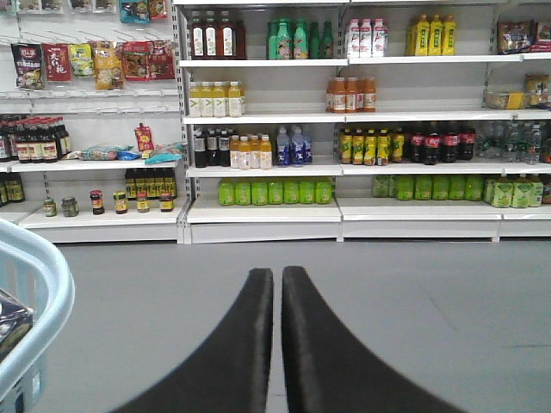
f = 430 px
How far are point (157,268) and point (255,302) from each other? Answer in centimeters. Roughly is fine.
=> Estimated: 221 cm.
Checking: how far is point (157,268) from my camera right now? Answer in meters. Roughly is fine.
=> I'd say 2.19 m.
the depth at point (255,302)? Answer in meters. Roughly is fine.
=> Roughly 0.09 m.
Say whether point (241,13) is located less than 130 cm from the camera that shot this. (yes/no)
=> No
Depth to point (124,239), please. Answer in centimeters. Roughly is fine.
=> Maybe 246 cm.
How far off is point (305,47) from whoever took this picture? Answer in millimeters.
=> 2271 mm from the camera.
